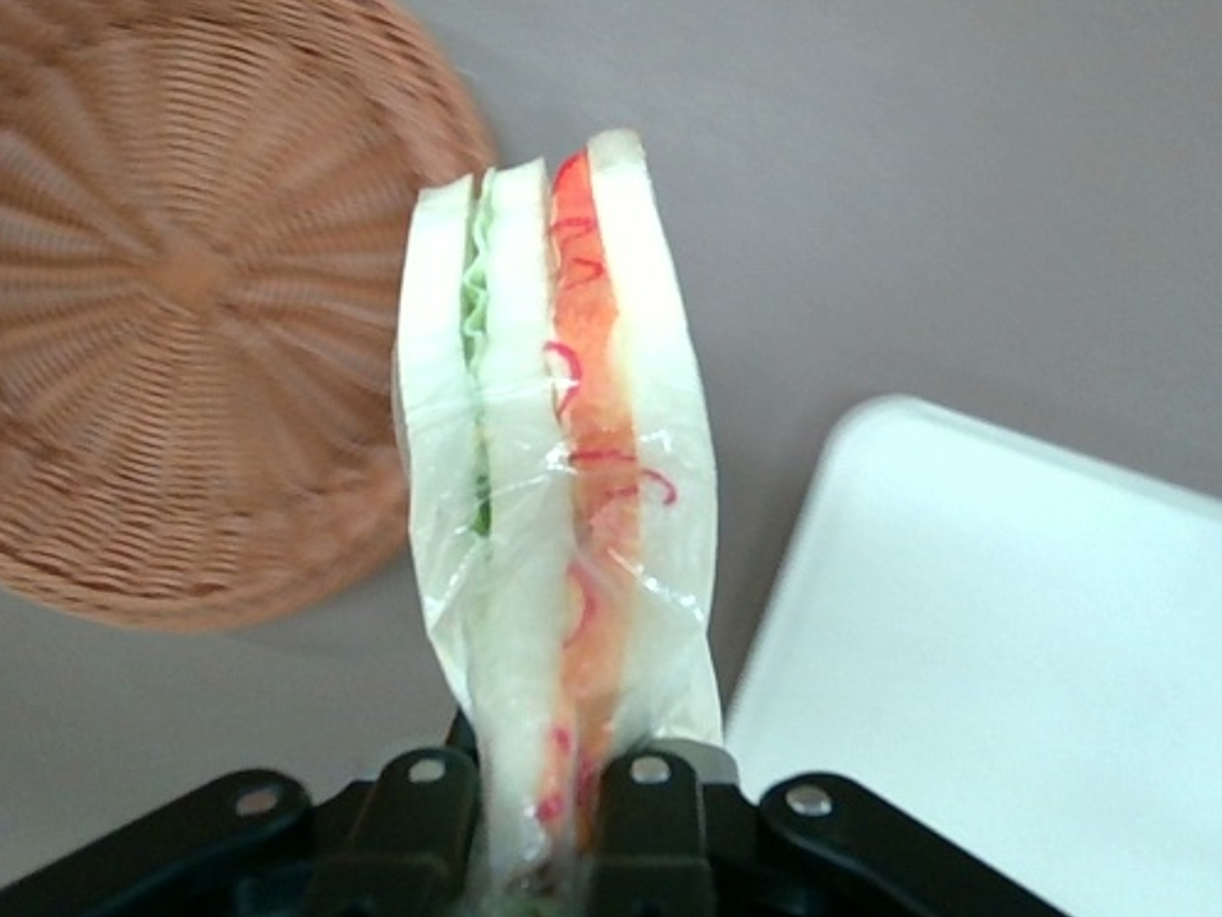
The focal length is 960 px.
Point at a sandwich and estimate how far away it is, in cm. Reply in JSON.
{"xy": [559, 500], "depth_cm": 14.2}
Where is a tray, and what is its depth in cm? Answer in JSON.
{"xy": [1073, 699], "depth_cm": 45.3}
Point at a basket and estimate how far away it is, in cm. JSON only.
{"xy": [116, 256], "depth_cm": 41.8}
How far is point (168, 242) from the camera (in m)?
0.416
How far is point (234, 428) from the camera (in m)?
0.427
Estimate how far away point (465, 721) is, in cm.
13.0
